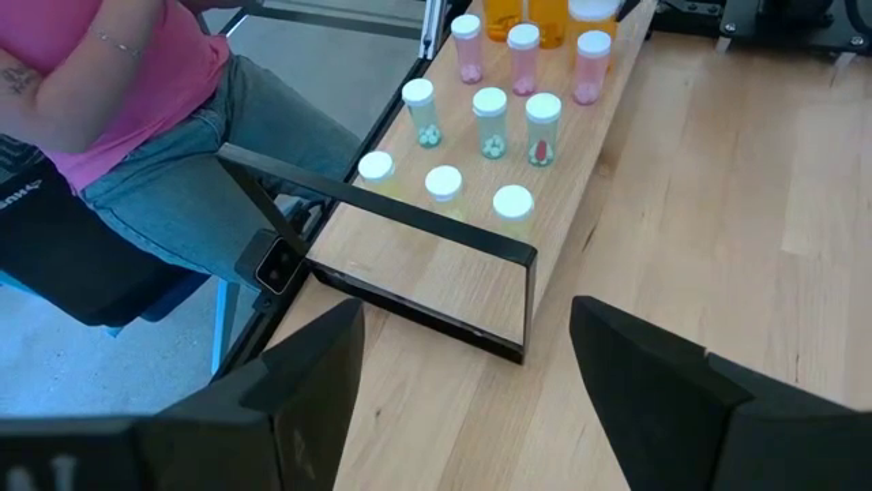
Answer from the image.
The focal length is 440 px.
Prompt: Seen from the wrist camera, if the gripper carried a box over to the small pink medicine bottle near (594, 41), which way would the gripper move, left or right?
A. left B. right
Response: B. right

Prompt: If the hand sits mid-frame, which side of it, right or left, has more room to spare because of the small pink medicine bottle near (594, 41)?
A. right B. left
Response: B. left

